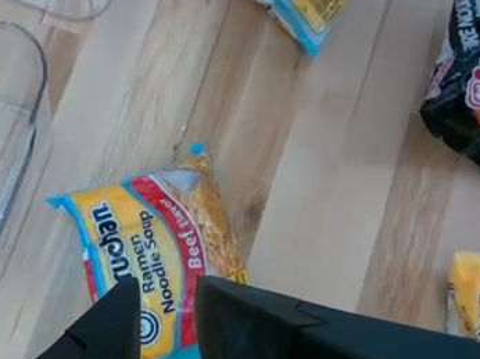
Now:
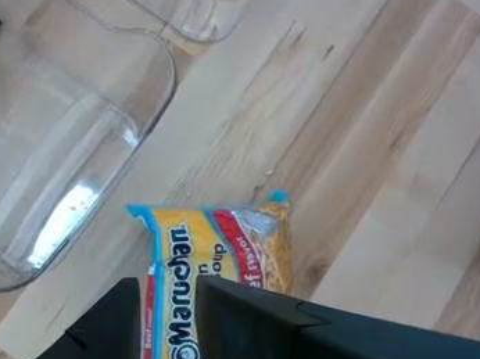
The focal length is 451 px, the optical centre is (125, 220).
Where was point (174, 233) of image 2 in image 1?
[96, 213]
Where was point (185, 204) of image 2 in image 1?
[108, 182]
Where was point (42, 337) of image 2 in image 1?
[6, 350]
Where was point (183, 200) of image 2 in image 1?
[107, 178]
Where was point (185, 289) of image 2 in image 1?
[123, 264]
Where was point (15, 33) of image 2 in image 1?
out of view
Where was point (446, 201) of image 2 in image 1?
[360, 108]
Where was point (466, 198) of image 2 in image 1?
[379, 99]
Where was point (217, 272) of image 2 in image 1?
[149, 238]
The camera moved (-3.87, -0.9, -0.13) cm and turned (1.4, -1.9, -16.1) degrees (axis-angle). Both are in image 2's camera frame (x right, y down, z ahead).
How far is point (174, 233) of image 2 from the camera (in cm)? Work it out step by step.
Match in image 1: (96, 213)
Lens distortion: small
With the camera's turn undone = (96, 213) rotated by (-1.4, 1.9, 16.1) degrees = (112, 218)
Shift in x = 112 − 174 = -62 px
Pixels from centre = 112 − 125 = -13 px
Depth = (focal length × move right − pixels from centre × move ahead) / shift = (451 × (-3.87) − (-13) × (-0.13)) / (-62) = (-1745.37 − 1.69) / (-62) = -1747.06 / (-62) = 28.2 cm
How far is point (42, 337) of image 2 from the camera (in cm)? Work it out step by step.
Match in image 1: (6, 350)
Lens distortion: small
With the camera's turn undone = (6, 350) rotated by (-1.4, 1.9, 16.1) degrees = (-12, 325)
Shift in x = -12 − 42 = -54 px
Pixels from centre = -12 − 125 = -137 px
Depth = (focal length × move right − pixels from centre × move ahead) / shift = (451 × (-3.87) − (-137) × (-0.13)) / (-54) = (-1745.37 − 17.81) / (-54) = -1763.18 / (-54) = 32.7 cm
